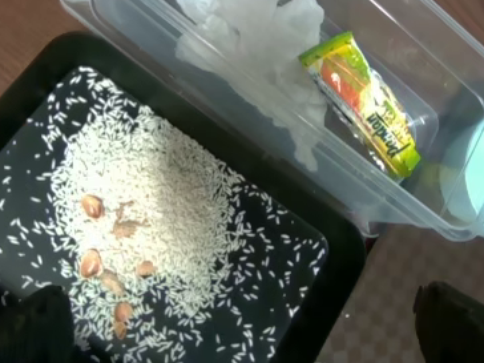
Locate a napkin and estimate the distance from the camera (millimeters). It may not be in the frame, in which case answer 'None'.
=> (245, 5), 336 millimeters
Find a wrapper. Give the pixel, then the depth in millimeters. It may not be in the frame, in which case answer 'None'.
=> (371, 107), 365 millimeters
